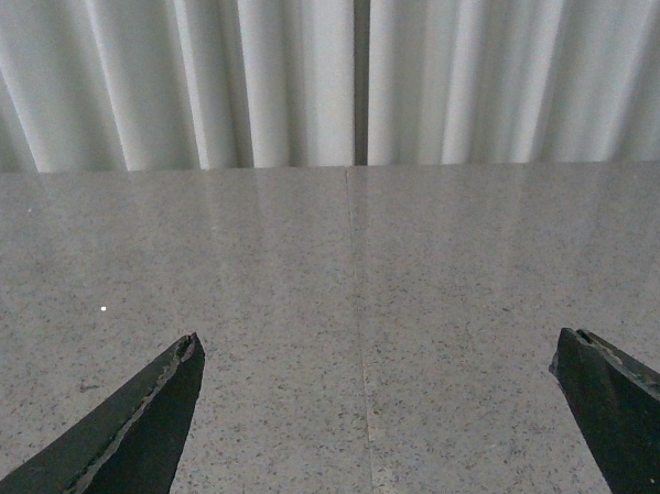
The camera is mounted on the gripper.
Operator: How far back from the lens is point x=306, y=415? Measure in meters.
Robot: 0.285 m
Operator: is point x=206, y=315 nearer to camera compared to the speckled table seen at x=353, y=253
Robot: Yes
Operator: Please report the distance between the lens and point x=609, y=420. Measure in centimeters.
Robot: 8.3 cm
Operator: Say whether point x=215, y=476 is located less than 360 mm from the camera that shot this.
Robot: Yes
